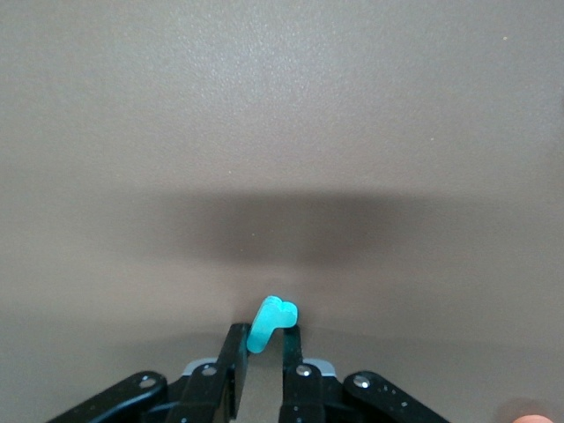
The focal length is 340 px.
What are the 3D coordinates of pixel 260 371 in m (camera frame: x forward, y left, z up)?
(0.162, 0.012, -0.074)

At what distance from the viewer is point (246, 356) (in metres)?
0.157

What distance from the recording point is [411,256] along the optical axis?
0.150 m

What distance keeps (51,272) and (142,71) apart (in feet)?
0.320

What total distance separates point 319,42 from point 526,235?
4.73 inches

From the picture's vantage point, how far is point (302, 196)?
14.4 cm

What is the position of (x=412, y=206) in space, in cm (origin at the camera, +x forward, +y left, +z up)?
(14.5, -5.4, 0.4)

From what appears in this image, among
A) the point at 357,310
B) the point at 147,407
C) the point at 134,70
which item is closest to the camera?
the point at 147,407

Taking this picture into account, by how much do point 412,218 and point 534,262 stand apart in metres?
0.059

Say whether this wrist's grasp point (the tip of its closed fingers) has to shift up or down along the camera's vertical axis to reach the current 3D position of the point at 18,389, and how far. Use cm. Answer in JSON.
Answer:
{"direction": "down", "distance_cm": 2.2}

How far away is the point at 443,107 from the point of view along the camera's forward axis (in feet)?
0.447

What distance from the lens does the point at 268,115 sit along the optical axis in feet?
0.451

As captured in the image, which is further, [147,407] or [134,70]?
[134,70]

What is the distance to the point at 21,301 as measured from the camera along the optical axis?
15.5cm

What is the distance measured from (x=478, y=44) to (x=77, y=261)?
19.0 cm

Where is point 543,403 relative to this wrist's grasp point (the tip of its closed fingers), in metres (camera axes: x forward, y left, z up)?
(0.001, -0.136, -0.029)

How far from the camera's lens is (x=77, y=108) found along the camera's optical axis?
0.137m

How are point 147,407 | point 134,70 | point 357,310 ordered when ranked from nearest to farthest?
point 147,407
point 134,70
point 357,310

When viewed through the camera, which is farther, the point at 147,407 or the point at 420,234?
the point at 420,234

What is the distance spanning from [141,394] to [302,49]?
132mm

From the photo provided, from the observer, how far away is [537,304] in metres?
0.154

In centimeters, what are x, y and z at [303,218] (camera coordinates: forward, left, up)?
(14.6, -0.8, -0.1)

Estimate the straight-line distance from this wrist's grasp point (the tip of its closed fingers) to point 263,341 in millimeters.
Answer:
13

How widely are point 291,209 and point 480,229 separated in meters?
0.083

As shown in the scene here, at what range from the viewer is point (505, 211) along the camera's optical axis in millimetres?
145

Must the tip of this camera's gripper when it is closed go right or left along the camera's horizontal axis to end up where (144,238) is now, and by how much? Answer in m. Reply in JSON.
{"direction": "left", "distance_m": 0.051}
